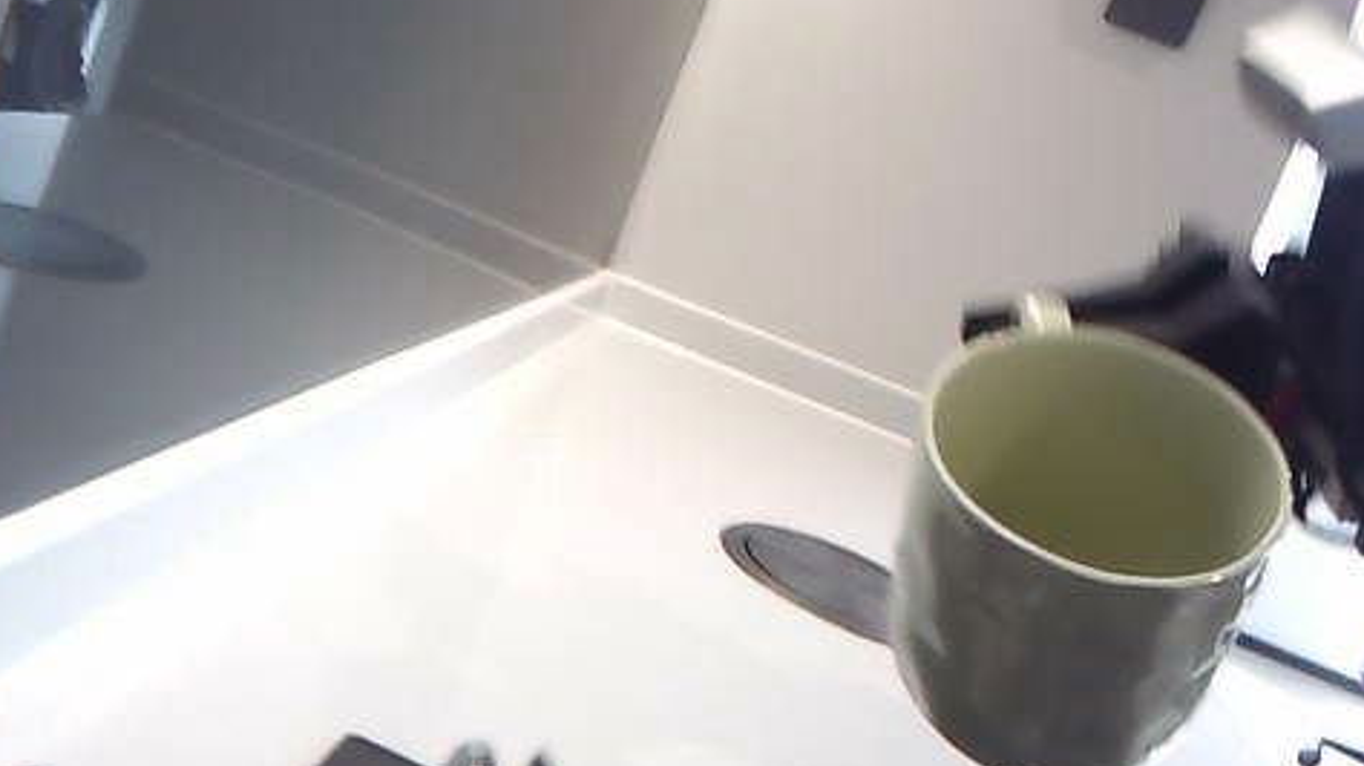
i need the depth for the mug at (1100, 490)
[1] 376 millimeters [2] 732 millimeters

1

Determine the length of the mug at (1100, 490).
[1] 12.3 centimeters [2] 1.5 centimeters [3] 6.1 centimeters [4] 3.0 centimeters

1

